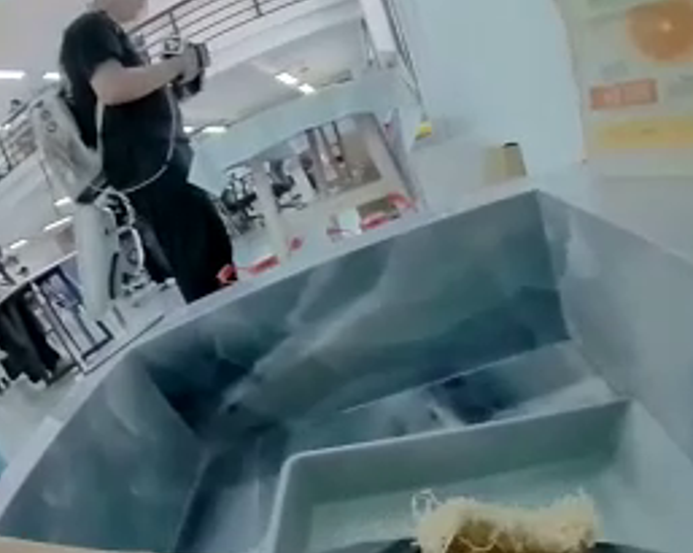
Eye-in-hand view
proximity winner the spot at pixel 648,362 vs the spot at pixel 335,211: the spot at pixel 648,362
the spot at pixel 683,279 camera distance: 4.4 inches
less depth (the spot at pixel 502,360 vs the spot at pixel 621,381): the spot at pixel 621,381
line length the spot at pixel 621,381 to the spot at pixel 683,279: 4.7 inches
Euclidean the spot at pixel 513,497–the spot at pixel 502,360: 5.8 inches
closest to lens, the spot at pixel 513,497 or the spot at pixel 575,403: the spot at pixel 513,497
